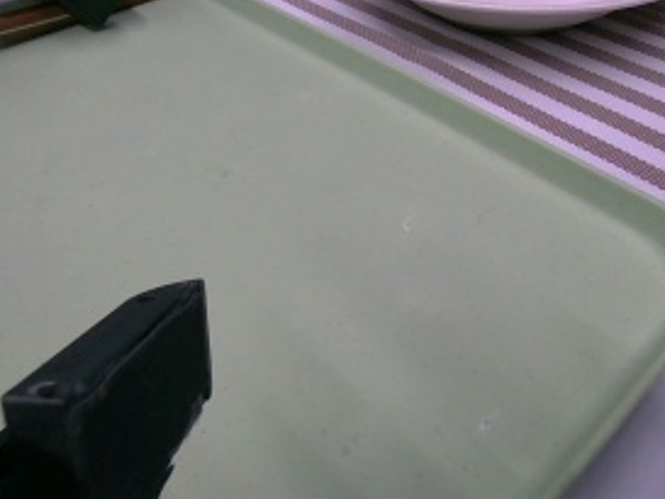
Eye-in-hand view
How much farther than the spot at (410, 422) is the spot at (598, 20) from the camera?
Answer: 5.7 in
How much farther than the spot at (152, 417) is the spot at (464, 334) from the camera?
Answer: 3.3 in
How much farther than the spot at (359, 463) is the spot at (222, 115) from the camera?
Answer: 4.5 in
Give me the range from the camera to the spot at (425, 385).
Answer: 5.8 in
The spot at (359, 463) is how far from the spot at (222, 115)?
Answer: 6.8 in
